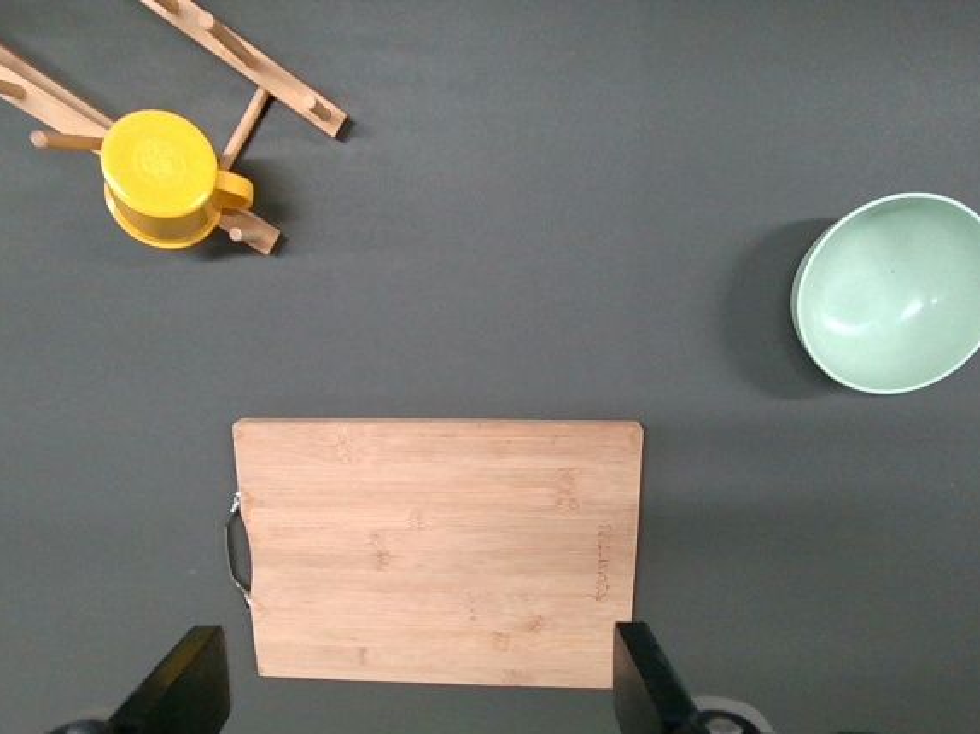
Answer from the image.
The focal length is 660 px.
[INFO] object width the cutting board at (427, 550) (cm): 32.6
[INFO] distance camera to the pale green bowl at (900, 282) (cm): 48.0
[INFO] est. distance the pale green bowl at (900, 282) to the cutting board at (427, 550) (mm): 415
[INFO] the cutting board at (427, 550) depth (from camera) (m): 0.554
